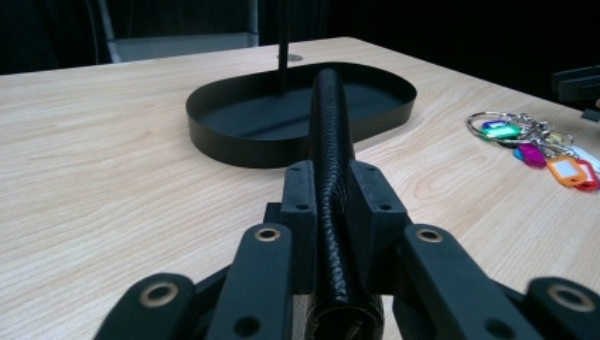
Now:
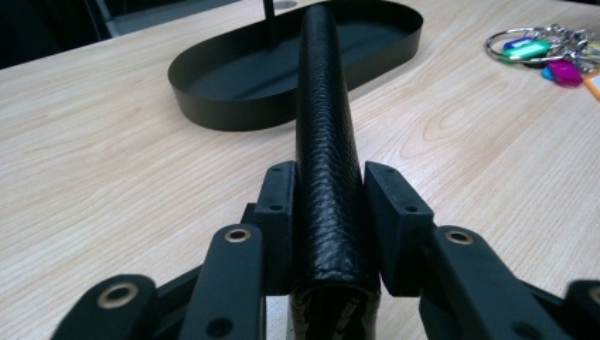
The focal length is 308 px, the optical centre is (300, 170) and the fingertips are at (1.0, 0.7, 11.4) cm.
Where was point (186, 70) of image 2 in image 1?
[200, 102]
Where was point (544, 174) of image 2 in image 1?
[517, 241]
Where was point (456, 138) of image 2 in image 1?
[443, 199]
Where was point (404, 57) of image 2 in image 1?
[398, 121]
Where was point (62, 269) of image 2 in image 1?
[63, 281]
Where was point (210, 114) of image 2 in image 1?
[220, 147]
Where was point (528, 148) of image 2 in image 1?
[503, 216]
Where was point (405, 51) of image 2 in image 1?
[400, 116]
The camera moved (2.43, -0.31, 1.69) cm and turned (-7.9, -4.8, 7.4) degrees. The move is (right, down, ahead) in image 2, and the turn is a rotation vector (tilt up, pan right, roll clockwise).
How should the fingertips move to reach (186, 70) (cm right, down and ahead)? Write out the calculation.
In image 1: (200, 102)
Lens distortion: small
With the camera's turn undone = (200, 102) rotated by (7.9, 4.8, -7.4) degrees = (214, 70)
Shift in x = 214 - 186 = 28 px
Pixels from centre = 214 - 300 = -86 px
Depth = (focal length * move right - pixels from centre * move ahead) / shift = (308 * 2.43 - (-86) * 1.69) / 28 = (748.44 - (-145.34)) / 28 = 893.78 / 28 = 31.9 cm
Right of the camera = (x - centre x) * depth / focal length = (186 - 300) * 31.9 / 308 = -11.8 cm
Down from the camera = (y - centre y) * depth / focal length = (70 - 170) * 31.9 / 308 = -10.4 cm
Offset = (right, down, depth) - fingertips = (-11.8, -10.4, 31.9) - (1.0, 0.7, 11.4) = (-12.8, -11.1, 20.5) cm
Between the fingers? no
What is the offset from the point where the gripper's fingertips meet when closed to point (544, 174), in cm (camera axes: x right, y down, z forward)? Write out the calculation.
In image 1: (517, 241)
Lens distortion: small
With the camera's turn undone = (517, 241) rotated by (7.9, 4.8, -7.4) degrees = (559, 169)
Shift in x = 559 - 544 = 15 px
Pixels from centre = 559 - 300 = 259 px
Depth = (focal length * move right - pixels from centre * move ahead) / shift = (308 * 2.43 - 259 * 1.69) / 15 = (748.44 - 437.71) / 15 = 310.73 / 15 = 20.7 cm
Right of the camera: about 16.6 cm
Down from the camera: about 0.3 cm
Offset = (right, down, depth) - fingertips = (16.6, 0.3, 20.7) - (1.0, 0.7, 11.4) = (15.6, -0.4, 9.3) cm
Between the fingers? no
